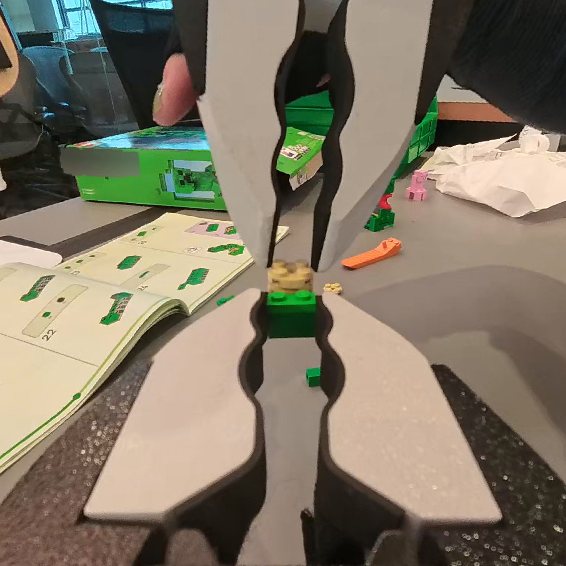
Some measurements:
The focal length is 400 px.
Which is further off, pixel x=412, y=26 or pixel x=193, y=349? Use a full sentence.
Ranking pixel x=412, y=26 and pixel x=193, y=349 by depth, the farther comes out as pixel x=412, y=26.
What depth does the camera see pixel x=63, y=424 at in centimetres? Round it. Use a full sentence.
Along the camera's viewing axis, pixel x=63, y=424 is 22 cm out.
Which is farther from the spot the photo was taken from, pixel x=405, y=310 or pixel x=179, y=441? Use a full sentence.
Of pixel x=405, y=310 and pixel x=179, y=441, the one farther from the camera is pixel x=405, y=310.
Which of these two is further from the camera: pixel x=39, y=509, pixel x=81, y=261? Use a full sentence.
Of the two, pixel x=39, y=509 and pixel x=81, y=261, the farther is pixel x=81, y=261.
Distance of pixel x=412, y=26 relative to pixel x=81, y=261 in centimetres? Round it. Use a full sentence.
The straight-line distance between pixel x=81, y=261 and pixel x=412, y=26 is 38 cm.
What's the as-the-crow-flies distance from pixel x=63, y=424 to pixel x=39, y=509 in centimetres? Round it. Use a full sentence.
From pixel x=63, y=424 to pixel x=39, y=509 it is 19 cm.
